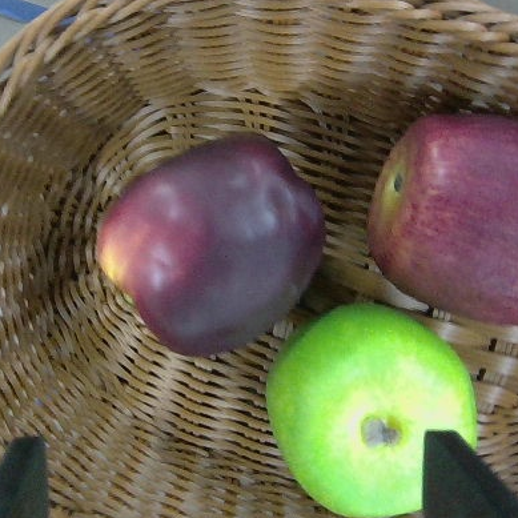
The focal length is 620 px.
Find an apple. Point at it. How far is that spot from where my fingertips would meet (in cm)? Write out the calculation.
Where the fingertips would meet: pixel (230, 446), depth ~ 16.0 cm
Apple: pixel (364, 380), depth ~ 22.4 cm
Ahead = object depth - fingertip depth = 22.4 - 16.0 = 6.4 cm
Right of the fingertips ~ 5.3 cm
Down from the fingertips ~ -0.1 cm
Distance = sqrt(ahead**2 + right**2 + down**2) = sqrt(6.4**2 + 5.3**2 + (-0.1)**2) = 8.3 cm
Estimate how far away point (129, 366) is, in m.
0.29
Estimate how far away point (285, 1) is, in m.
0.22
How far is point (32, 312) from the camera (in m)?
0.28
